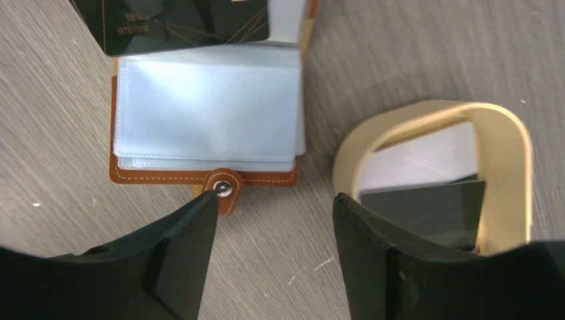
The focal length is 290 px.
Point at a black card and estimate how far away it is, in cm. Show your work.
Location: (180, 23)
Opposite edges: (88, 28), (269, 28)
Size in the image = 269 − 88 = 181 px
Actual size ≈ 8.5 cm
Depth = focal length × actual size ÷ size in the image = 290 × 8.5 ÷ 181 = 13.6 cm
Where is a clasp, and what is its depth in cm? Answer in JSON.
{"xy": [222, 190], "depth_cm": 15.8}
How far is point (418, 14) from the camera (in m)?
0.167
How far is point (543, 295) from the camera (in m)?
0.035
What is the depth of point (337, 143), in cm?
18.3
